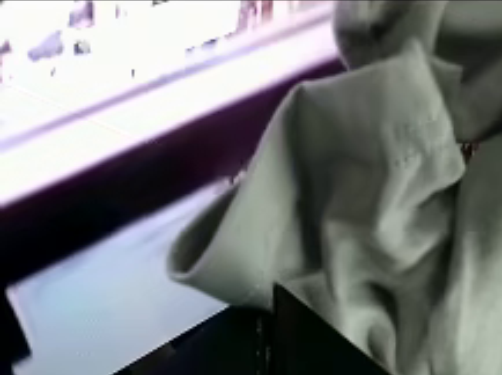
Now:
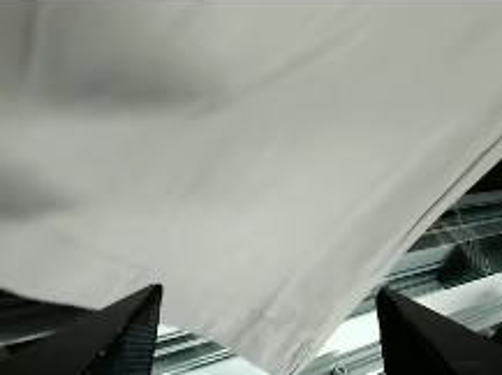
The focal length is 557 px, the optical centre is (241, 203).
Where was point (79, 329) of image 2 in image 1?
on the gripper
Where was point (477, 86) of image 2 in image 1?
out of view
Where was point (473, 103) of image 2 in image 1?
out of view
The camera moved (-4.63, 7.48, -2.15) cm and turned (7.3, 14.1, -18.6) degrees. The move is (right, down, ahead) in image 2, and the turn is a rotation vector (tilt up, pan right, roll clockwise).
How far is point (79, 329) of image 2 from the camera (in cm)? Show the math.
Same point in image 1: it moves with the camera, so can't triangulate
Depth ≈ 9.0 cm
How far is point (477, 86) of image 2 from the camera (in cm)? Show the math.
Same point in image 1: out of view, so can't triangulate
Depth ≈ 29.1 cm
